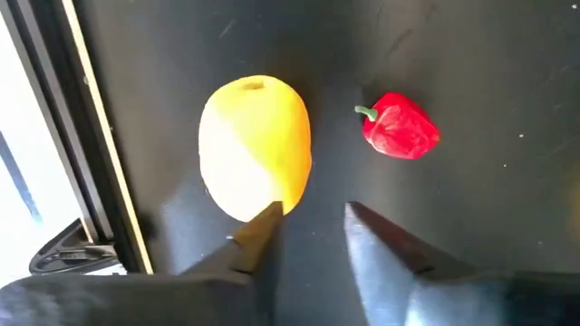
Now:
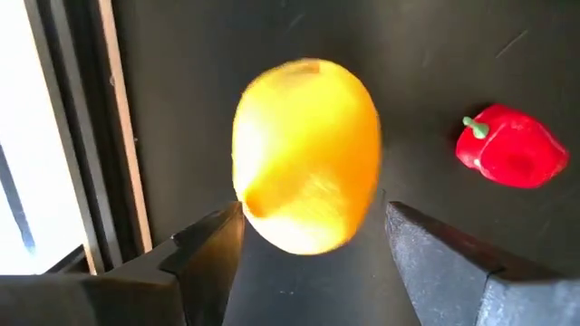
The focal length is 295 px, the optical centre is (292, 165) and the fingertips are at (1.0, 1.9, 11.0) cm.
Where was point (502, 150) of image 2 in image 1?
[387, 130]
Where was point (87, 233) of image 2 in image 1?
[80, 206]
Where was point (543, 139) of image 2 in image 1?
[416, 121]
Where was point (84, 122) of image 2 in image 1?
[66, 116]
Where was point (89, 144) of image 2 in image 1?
[72, 134]
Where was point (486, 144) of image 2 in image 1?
[375, 126]
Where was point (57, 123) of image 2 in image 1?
[44, 118]
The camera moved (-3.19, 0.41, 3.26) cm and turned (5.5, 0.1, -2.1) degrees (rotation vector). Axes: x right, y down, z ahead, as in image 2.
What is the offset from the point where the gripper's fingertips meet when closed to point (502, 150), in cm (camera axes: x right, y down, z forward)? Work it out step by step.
Match in image 1: (387, 130)
Lens distortion: small
With the camera's turn undone = (387, 130) rotated by (-5.5, -0.1, 2.1) degrees = (387, 162)
Disparity in x = 387 - 502 = -115 px
Pixels from centre = 387 - 292 = 95 px
Depth = (focal length · move right - pixels from centre · move ahead) / disparity = (295 · (-3.19) - 95 · 3.26) / (-115) = (-941.05 - 309.7) / (-115) = -1250.75 / (-115) = 10.9 cm
Right of the camera = (x - centre x) · depth / focal length = (502 - 292) · 10.9 / 295 = 7.8 cm
Down from the camera = (y - centre y) · depth / focal length = (150 - 165) · 10.9 / 295 = -0.6 cm
Offset = (right, down, depth) - fingertips = (7.8, -0.6, 10.9) - (1.0, 1.9, 11.0) = (6.8, -2.5, -0.1) cm
Between the fingers? no
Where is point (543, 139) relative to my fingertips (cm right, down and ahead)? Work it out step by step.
Match in image 1: (416, 121)
Lens distortion: small
With the camera's turn undone = (416, 121) rotated by (-5.5, -0.1, 2.1) degrees = (415, 154)
Disparity in x = 415 - 543 = -128 px
Pixels from centre = 415 - 292 = 123 px
Depth = (focal length · move right - pixels from centre · move ahead) / disparity = (295 · (-3.19) - 123 · 3.26) / (-128) = (-941.05 - 400.98) / (-128) = -1342.03 / (-128) = 10.5 cm
Right of the camera ≈ 9.1 cm
Down from the camera ≈ -0.9 cm
Offset = (right, down, depth) - fingertips = (9.1, -0.9, 10.5) - (1.0, 1.9, 11.0) = (8.1, -2.8, -0.5) cm
Between the fingers? no
